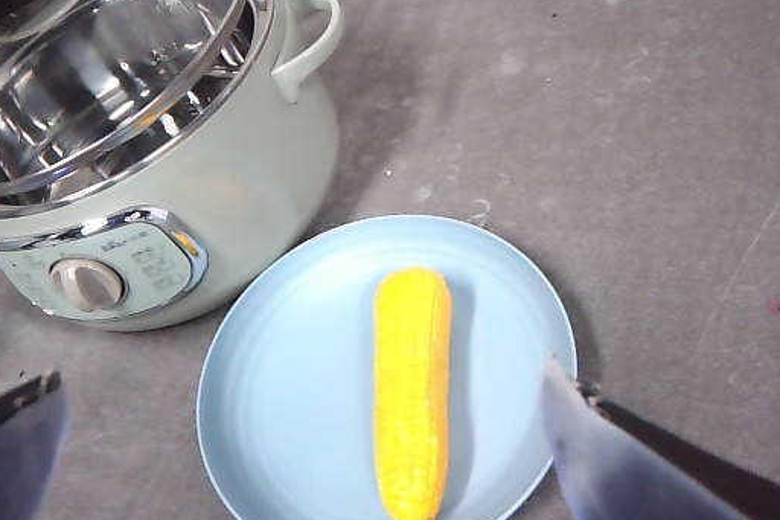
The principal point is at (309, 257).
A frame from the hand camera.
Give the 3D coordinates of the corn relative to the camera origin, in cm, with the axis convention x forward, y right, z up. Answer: (35.2, 5.4, -2.4)
